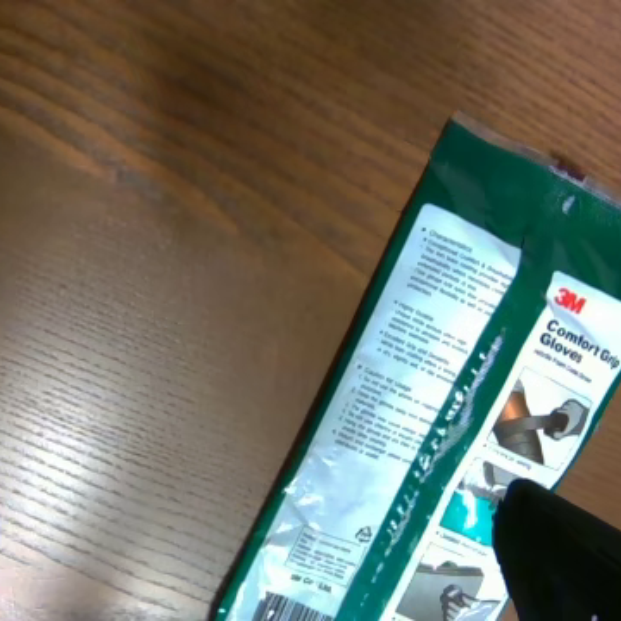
From the end effector fingertips to the packet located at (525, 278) it is 212mm.
